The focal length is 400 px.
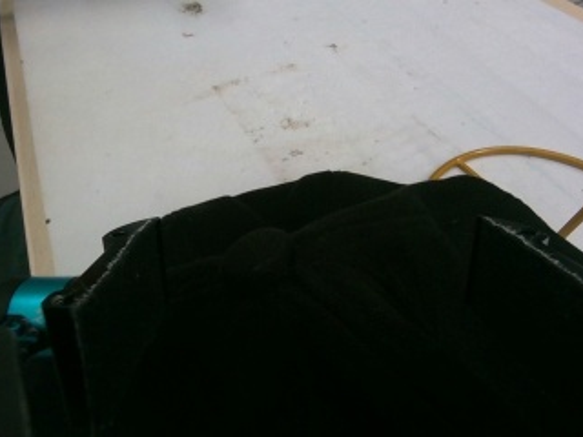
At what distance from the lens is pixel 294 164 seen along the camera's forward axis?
26.6 centimetres

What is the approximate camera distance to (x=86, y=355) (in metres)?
0.06

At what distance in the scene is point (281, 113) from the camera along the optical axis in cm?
29.9

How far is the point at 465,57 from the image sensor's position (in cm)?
35.4

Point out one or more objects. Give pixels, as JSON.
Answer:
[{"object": "hat", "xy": [345, 226]}]

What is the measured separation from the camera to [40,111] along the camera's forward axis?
0.30 metres

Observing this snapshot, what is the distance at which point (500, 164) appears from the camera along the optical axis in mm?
271

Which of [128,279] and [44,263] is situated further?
[44,263]

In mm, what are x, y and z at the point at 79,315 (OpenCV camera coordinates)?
(-34, 16, 61)

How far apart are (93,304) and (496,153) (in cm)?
27.9

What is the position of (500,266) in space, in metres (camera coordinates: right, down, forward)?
(0.047, 0.011, 0.092)

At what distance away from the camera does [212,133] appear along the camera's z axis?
28.3 cm

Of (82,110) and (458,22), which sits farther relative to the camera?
(458,22)

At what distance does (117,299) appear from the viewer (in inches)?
2.94

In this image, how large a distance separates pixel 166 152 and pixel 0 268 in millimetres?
233

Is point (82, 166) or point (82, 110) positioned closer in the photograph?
point (82, 166)

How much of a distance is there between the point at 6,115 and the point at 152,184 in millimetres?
396

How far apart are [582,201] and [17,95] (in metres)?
0.42
